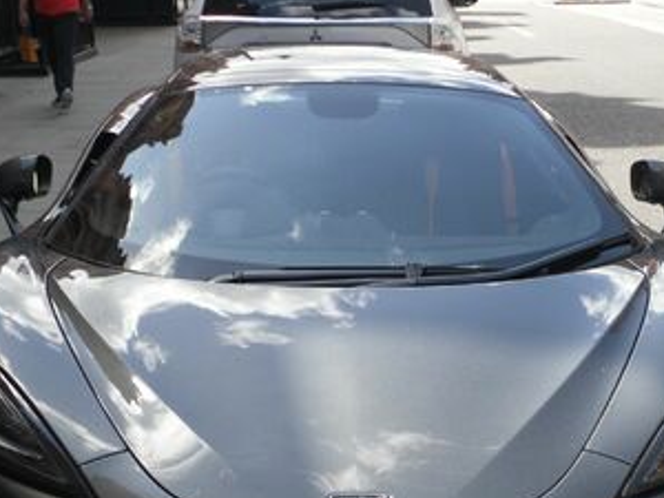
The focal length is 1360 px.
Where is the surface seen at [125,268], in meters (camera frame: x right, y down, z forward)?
(-0.52, 0.05, 3.45)

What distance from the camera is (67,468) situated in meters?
2.68

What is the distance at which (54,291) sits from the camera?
333 centimetres

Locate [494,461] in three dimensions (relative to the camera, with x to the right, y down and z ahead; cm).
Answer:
(32, 42, 264)

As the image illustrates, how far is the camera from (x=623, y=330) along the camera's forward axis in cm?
309

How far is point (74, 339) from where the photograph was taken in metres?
3.06

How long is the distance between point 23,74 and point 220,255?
44.1ft

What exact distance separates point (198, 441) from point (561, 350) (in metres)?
0.84

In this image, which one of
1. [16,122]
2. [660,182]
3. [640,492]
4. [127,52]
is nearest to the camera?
[640,492]

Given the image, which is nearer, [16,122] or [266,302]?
[266,302]

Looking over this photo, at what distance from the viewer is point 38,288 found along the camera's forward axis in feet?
11.0

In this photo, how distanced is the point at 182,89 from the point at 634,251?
1.57 meters

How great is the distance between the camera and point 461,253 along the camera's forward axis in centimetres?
352

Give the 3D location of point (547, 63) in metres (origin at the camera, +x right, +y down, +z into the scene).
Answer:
(2.90, -2.49, 18.38)

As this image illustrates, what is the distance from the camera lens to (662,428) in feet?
9.08

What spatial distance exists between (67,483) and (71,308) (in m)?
0.65

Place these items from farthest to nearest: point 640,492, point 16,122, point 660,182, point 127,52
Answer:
1. point 127,52
2. point 16,122
3. point 660,182
4. point 640,492

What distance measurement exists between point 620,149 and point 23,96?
6.68 m

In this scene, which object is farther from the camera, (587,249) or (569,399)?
(587,249)

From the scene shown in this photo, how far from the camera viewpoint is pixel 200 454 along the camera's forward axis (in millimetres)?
2659

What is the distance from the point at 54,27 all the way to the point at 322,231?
1035 centimetres

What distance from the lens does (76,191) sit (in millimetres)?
4054

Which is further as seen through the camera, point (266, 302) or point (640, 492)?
point (266, 302)
